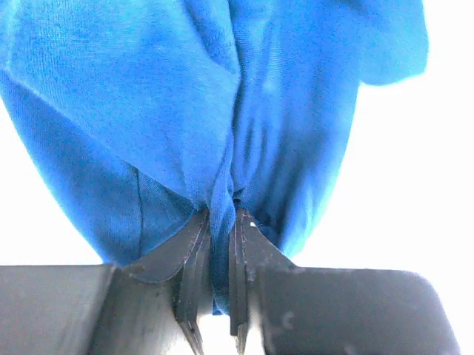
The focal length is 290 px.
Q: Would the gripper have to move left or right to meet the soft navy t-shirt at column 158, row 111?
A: left
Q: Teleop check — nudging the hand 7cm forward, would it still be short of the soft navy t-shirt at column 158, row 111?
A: no
